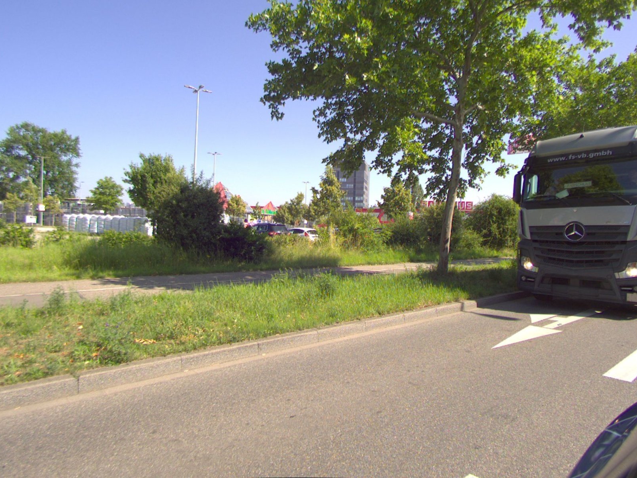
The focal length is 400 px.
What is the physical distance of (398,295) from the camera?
780 cm

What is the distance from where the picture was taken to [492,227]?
28209mm

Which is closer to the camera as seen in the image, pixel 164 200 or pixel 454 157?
pixel 454 157

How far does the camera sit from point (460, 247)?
1019 inches

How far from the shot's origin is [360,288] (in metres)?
7.95

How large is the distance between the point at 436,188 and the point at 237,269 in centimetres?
746

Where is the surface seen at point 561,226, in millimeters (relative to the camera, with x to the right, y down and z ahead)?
(5072, -242, 8516)

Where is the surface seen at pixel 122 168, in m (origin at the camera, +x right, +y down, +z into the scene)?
(-16.35, -5.68, 32.12)

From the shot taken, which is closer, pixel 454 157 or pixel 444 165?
pixel 454 157

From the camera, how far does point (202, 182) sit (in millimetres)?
15511

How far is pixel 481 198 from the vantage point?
97.8 ft

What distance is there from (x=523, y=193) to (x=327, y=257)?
896 centimetres

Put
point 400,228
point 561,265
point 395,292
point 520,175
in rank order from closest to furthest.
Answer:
point 395,292 < point 561,265 < point 520,175 < point 400,228

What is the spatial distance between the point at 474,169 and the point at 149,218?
11.7 m

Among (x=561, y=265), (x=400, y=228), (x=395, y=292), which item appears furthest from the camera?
(x=400, y=228)

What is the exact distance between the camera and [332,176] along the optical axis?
29.3 m

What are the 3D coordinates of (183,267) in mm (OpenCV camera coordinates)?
(-4338, 892, 12520)

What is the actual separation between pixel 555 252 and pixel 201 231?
11019 millimetres

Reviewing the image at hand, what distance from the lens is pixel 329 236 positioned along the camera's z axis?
19642 mm

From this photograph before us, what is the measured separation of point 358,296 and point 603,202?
5164mm

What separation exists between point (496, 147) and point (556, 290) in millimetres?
4788

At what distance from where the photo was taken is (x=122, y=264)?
40.2 feet

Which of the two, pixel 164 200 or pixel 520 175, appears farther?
pixel 164 200
